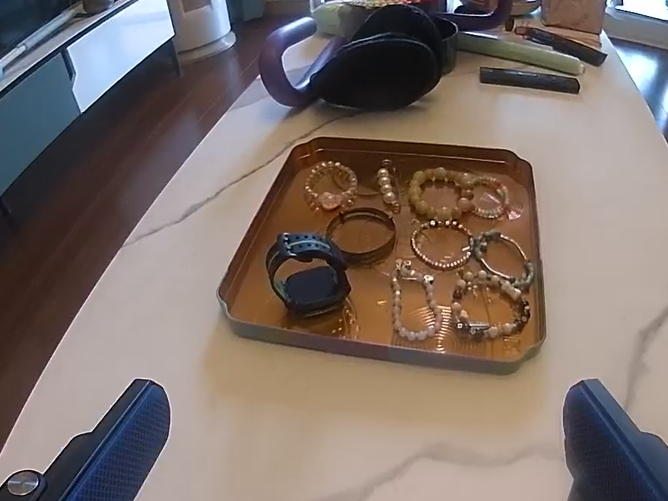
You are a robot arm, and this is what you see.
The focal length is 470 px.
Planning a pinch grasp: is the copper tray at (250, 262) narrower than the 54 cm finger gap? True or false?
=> true
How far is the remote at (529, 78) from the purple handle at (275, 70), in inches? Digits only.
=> 13.9
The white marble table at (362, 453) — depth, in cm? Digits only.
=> 28.0
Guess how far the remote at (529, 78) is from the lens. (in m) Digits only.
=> 0.609
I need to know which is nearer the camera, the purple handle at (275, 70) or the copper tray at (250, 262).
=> copper tray
